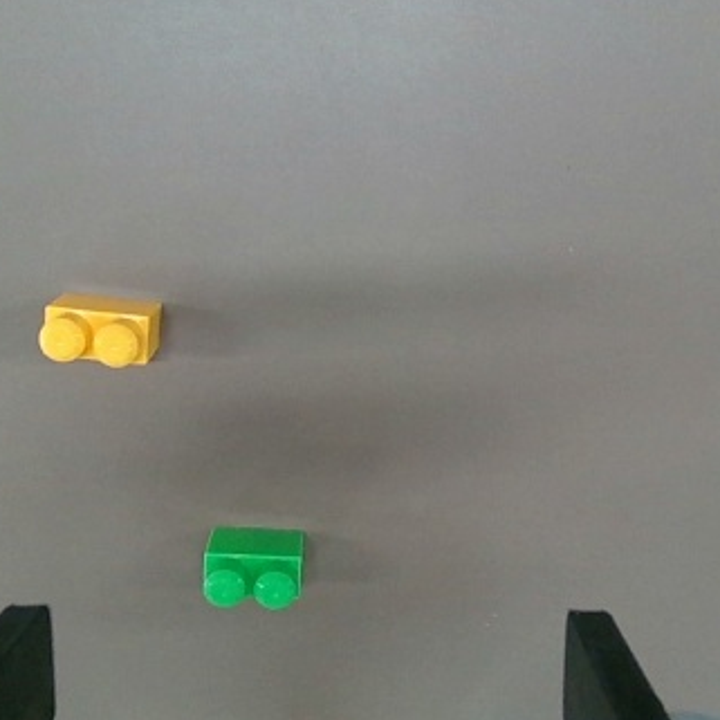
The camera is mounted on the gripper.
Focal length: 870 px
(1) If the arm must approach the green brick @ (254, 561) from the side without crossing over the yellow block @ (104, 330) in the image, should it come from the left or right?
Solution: right
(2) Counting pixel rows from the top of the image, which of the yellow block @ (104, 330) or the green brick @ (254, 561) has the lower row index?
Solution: the yellow block
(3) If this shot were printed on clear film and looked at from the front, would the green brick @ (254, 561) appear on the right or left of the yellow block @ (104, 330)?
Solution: right
